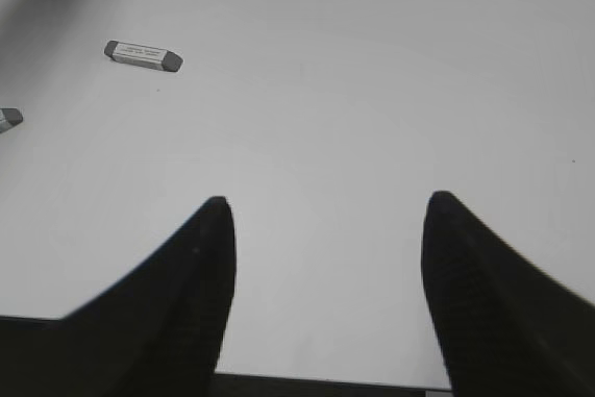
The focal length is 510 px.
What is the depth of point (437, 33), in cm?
45.3
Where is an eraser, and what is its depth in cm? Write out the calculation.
Position in the image: (140, 55)
Edge pixels: (104, 49), (181, 63)
Apparent size = sqrt((181 - 104)**2 + (63 - 49)**2) = 78 px
Actual size ~ 6.7 cm
Distance = focal length * actual size / apparent size = 510 * 6.7 / 78 = 43.8 cm
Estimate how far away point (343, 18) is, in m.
0.467
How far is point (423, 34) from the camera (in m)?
0.453
